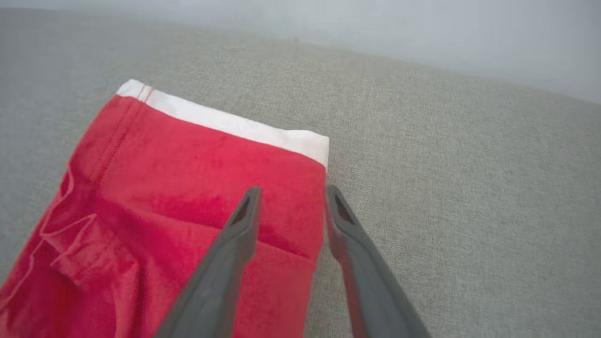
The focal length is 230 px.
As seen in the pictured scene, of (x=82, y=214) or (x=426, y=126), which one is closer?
(x=82, y=214)

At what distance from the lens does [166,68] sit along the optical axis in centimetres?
23.2

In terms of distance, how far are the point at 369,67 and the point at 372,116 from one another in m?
0.071

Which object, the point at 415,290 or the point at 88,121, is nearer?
the point at 415,290

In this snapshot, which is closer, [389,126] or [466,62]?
[389,126]

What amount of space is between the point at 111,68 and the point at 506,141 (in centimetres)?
39.8

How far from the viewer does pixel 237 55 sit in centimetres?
24.6

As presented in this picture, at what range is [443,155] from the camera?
0.191 metres

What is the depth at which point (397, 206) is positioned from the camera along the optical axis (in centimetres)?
17.1

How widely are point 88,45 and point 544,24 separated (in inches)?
23.07

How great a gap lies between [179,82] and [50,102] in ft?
0.423

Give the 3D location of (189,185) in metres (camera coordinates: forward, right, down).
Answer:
(0.147, -0.072, 0.000)

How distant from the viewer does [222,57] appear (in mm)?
243

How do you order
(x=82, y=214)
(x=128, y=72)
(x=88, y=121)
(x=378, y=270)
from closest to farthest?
(x=378, y=270)
(x=82, y=214)
(x=88, y=121)
(x=128, y=72)

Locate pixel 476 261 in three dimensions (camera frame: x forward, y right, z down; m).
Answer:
(0.156, 0.124, 0.054)

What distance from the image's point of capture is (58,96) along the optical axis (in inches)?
8.40

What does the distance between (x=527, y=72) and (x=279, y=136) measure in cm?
44.6

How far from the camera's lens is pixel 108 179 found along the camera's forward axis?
14.5cm

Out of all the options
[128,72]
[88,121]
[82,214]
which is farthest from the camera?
[128,72]

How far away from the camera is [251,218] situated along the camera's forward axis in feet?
0.285

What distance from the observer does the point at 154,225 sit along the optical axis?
137 mm

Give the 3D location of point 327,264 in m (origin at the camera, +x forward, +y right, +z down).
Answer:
(0.154, 0.018, 0.054)

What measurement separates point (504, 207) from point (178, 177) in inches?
9.56
